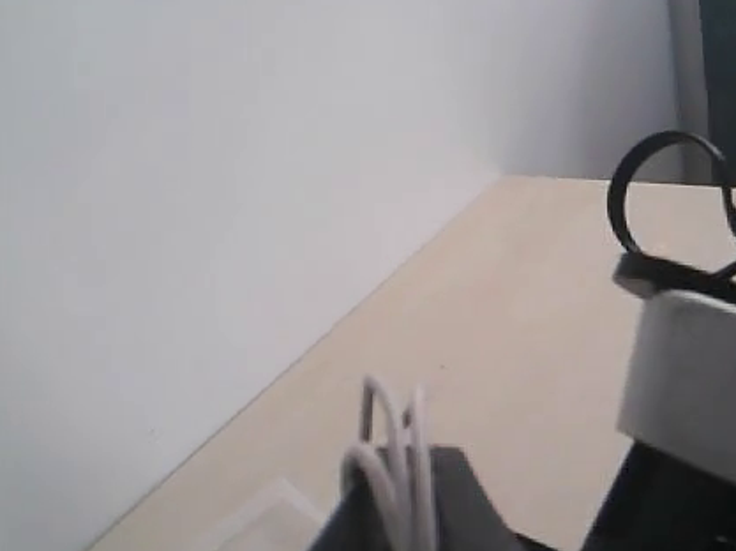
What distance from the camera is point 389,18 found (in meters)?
0.87

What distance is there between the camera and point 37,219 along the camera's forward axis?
61.8 centimetres

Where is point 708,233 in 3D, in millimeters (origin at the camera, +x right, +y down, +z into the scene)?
(333, -41, 837)

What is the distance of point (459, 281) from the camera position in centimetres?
88.6

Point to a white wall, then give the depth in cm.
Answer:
(119, 158), 65.9 cm

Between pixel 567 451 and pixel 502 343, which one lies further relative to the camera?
pixel 502 343

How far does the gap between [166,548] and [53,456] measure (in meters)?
0.11

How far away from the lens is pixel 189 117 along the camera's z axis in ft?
2.30

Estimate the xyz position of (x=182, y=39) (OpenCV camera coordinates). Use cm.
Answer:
(-14.4, -18.3, 68.8)

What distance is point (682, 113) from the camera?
1.50m

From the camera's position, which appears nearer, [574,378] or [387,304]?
[574,378]

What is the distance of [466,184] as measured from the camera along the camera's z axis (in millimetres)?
1018

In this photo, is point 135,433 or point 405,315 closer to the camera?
point 135,433

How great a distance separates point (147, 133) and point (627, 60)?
0.87 meters

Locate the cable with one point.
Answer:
[413,502]

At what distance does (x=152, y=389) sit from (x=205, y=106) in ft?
0.76

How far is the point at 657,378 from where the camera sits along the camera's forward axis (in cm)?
18.4

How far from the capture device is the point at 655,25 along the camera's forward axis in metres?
1.36

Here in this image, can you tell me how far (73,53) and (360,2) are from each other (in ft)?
1.02
